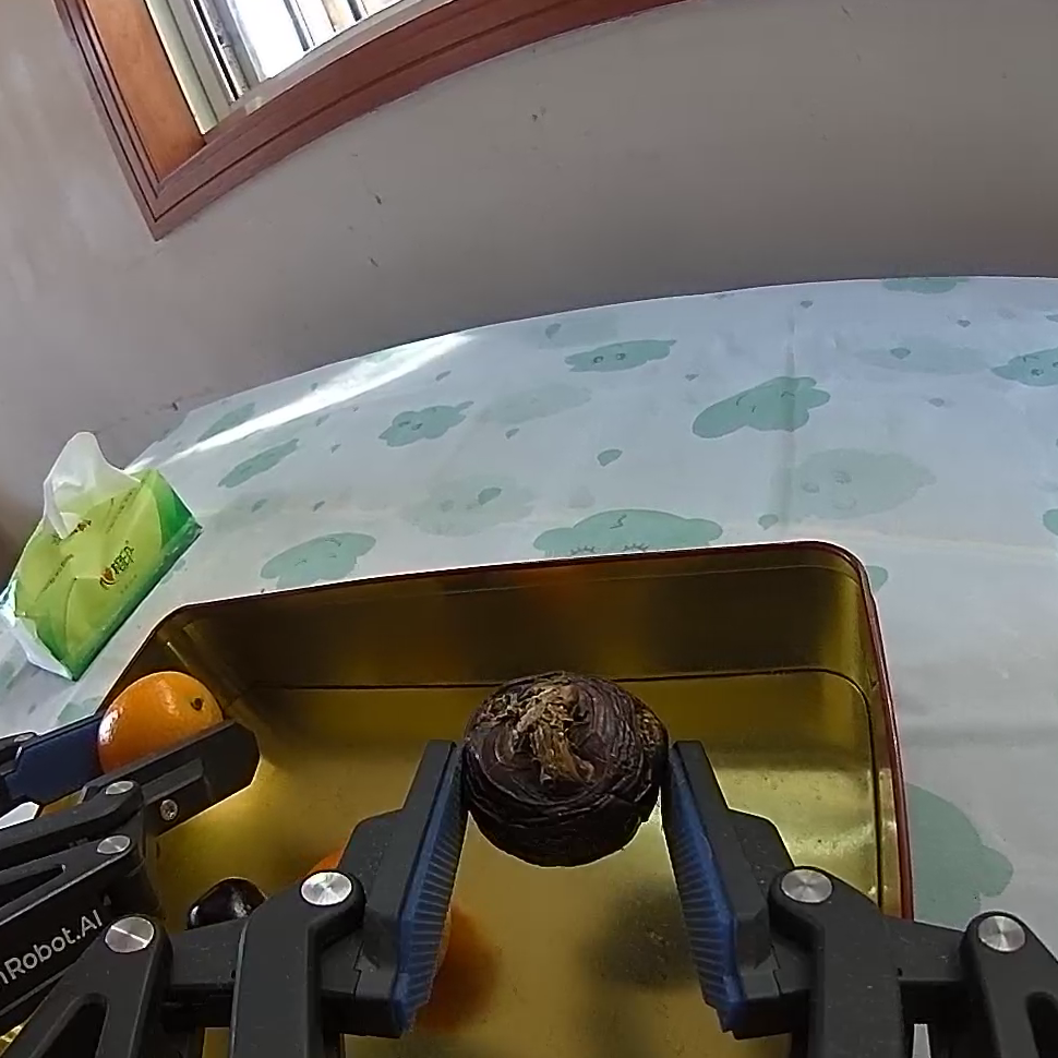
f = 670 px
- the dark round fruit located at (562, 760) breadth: 3.3 centimeters
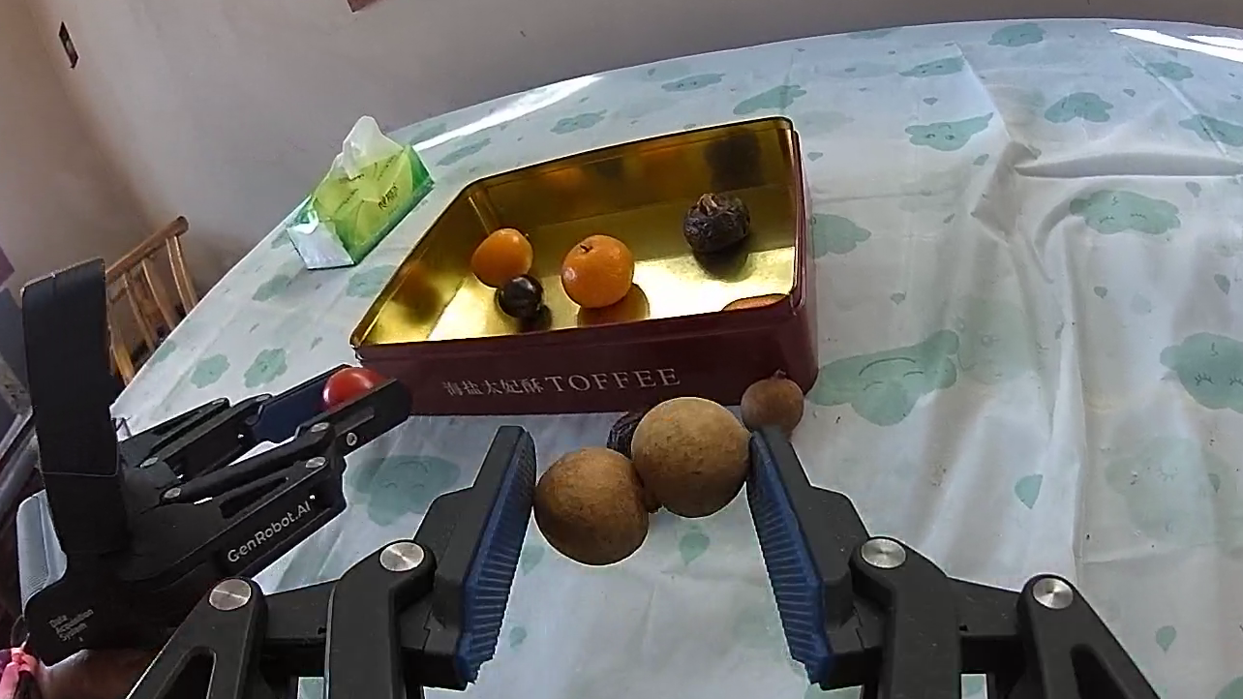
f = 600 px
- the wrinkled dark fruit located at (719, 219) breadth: 3.6 centimeters
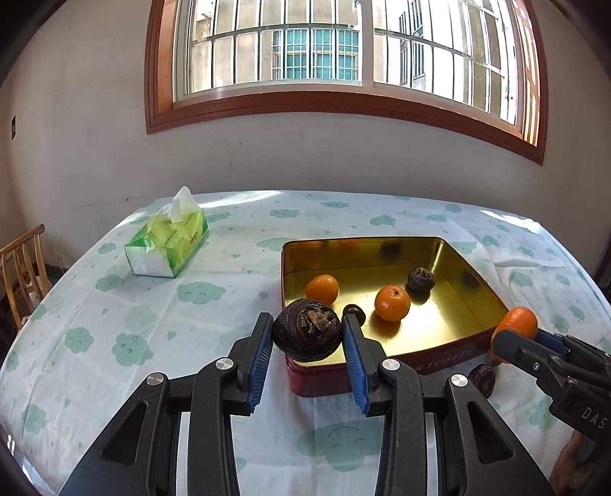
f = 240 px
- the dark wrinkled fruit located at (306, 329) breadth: 3.3 centimeters
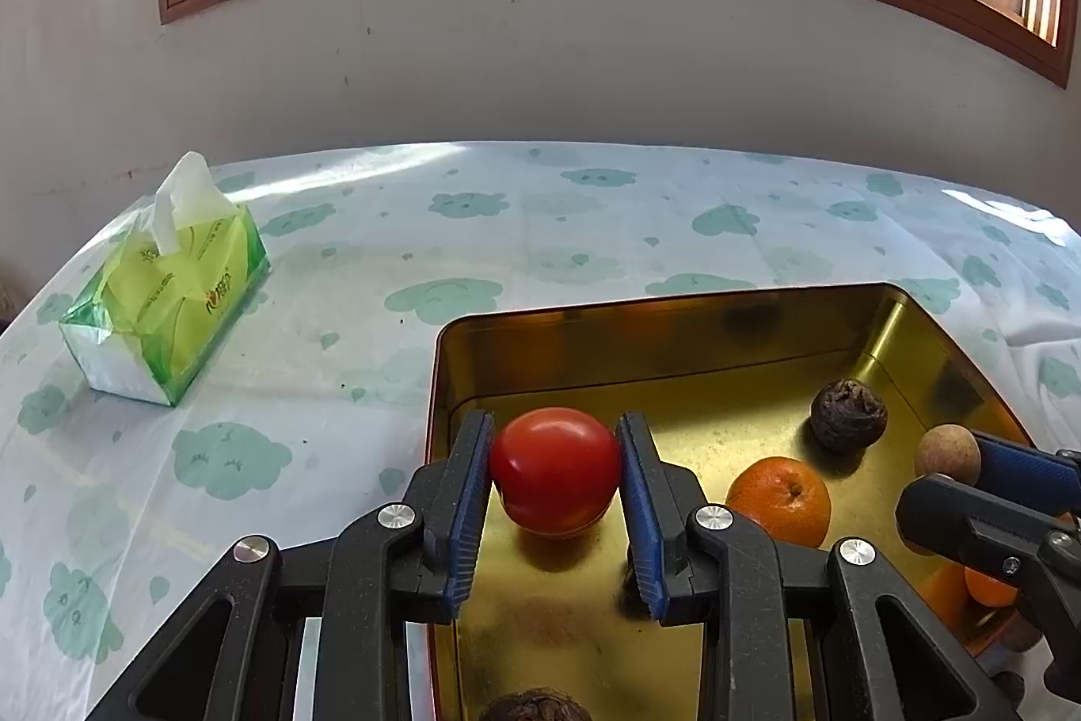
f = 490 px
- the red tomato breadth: 2.9 centimeters
